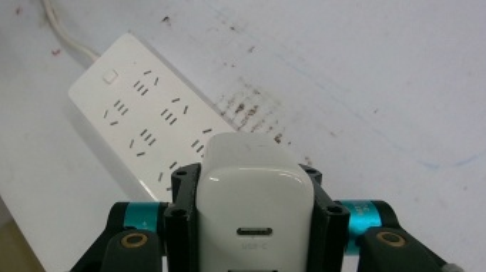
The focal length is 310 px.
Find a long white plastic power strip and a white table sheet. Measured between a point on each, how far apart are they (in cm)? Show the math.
Long white plastic power strip: at (144, 116), depth ~ 27.2 cm
White table sheet: at (371, 93), depth ~ 25.6 cm
Gap across the image ~ 19.2 cm
Depth gap = 27.2 - 25.6 = 1.6 cm
Total distance = sqrt(gap across the image**2 + depth gap**2) = sqrt(19.2**2 + 1.6**2) = 19.3 cm
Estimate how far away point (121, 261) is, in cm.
6.4
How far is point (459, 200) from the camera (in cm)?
22.3
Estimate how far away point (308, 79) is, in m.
0.273
